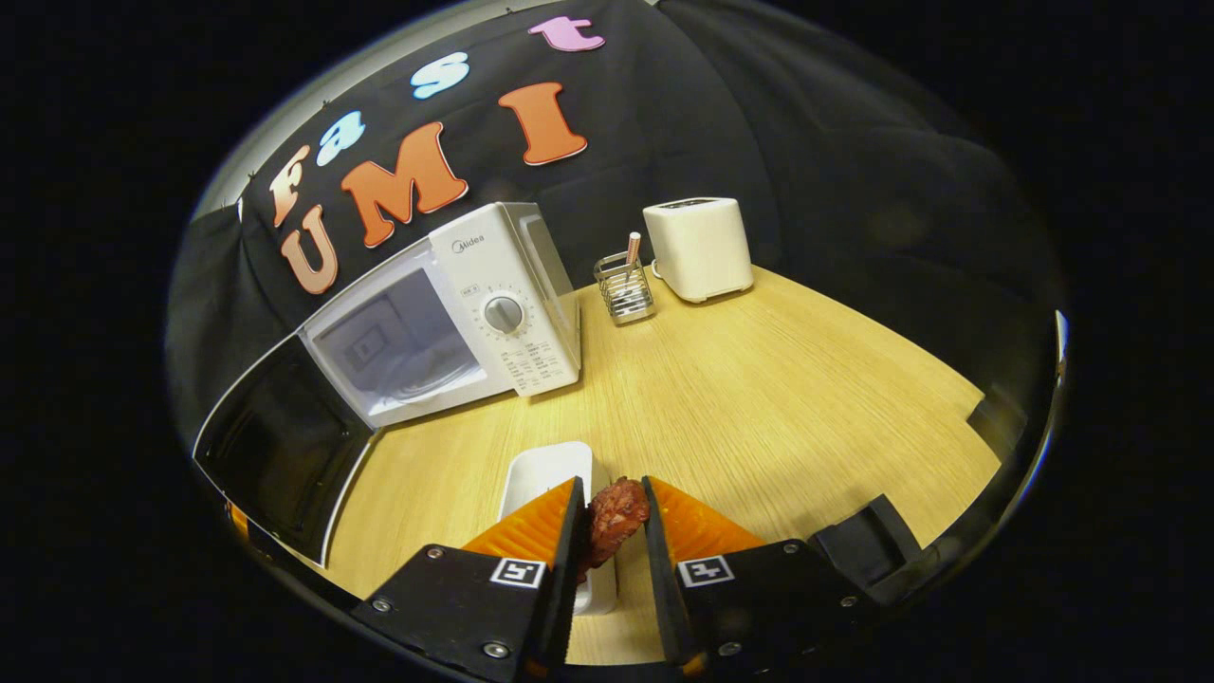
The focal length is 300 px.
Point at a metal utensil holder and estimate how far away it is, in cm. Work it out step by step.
Pixel: (621, 278)
Opposite edges: (603, 295), (647, 280)
Span in the image = sqrt((647 - 603)**2 + (295 - 280)**2) = 46 px
Actual span ~ 7.1 cm
Distance from the camera = focal length * actual span / span in the image = 300 * 7.1 / 46 = 46.3 cm
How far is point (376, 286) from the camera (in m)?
0.261
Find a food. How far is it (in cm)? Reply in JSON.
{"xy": [621, 504], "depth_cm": 11.1}
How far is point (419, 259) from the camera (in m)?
0.258
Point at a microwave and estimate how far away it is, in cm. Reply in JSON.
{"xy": [449, 330], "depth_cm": 34.4}
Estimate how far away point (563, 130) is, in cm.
51.4
